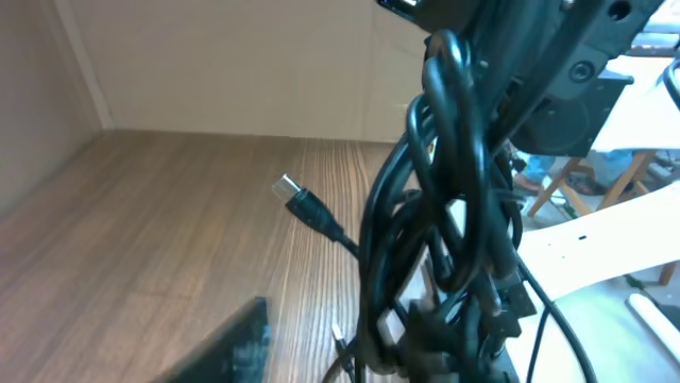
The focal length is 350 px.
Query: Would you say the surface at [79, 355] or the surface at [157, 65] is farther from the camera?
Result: the surface at [157, 65]
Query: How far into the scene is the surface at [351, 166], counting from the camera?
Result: 79.7 centimeters
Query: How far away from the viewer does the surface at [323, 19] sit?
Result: 72.7 centimeters
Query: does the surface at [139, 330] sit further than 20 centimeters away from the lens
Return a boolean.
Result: true
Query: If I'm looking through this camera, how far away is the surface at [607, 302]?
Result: 123.1 centimeters
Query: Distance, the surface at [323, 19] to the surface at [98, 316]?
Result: 66.5 centimeters
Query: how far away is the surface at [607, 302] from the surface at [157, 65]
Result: 161.0 centimeters
